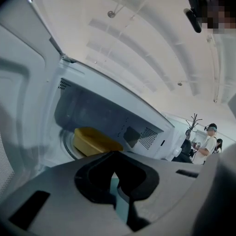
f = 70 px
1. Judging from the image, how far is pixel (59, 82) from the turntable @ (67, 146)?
0.18 m
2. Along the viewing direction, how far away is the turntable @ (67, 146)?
0.17 m
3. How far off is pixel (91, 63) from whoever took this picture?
3.67 m
